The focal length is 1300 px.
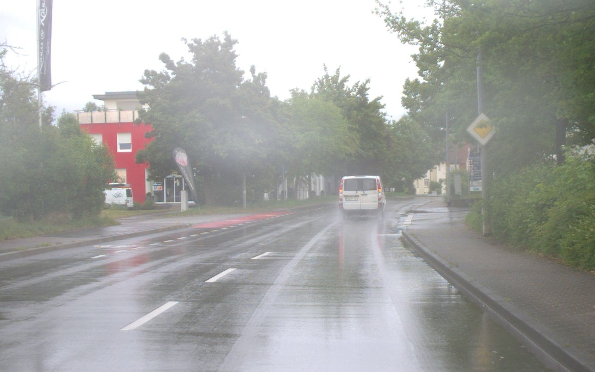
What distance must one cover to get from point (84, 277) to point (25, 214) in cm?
294

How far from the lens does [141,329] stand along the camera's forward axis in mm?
13346

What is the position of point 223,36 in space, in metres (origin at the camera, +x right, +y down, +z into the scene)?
(-4.06, -8.12, 71.11)

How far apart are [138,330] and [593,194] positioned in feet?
34.7

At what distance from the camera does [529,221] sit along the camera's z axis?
25740 millimetres

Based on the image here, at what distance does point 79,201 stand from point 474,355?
15138mm

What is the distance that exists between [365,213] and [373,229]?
0.75 metres

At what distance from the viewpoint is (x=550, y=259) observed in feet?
73.8

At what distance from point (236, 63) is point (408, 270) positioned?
128 feet

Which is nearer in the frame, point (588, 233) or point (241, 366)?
point (241, 366)

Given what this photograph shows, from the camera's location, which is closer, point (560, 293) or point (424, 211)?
point (560, 293)

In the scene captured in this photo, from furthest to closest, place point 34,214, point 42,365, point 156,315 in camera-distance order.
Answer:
point 34,214, point 156,315, point 42,365

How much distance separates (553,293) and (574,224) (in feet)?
19.8

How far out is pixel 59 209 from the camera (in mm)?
38799

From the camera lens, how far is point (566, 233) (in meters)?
22.1

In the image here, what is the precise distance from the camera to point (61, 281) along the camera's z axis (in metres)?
37.7

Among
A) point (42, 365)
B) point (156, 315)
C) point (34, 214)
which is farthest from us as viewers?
point (34, 214)

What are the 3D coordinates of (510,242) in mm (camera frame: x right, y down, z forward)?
(4666, 1224, 28327)

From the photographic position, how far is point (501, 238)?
30.1 metres

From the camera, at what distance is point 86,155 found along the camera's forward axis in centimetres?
3816

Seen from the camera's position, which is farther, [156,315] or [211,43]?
[211,43]

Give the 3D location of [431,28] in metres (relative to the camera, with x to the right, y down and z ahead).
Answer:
(3.52, -4.09, 33.87)

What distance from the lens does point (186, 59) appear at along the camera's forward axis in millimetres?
69333
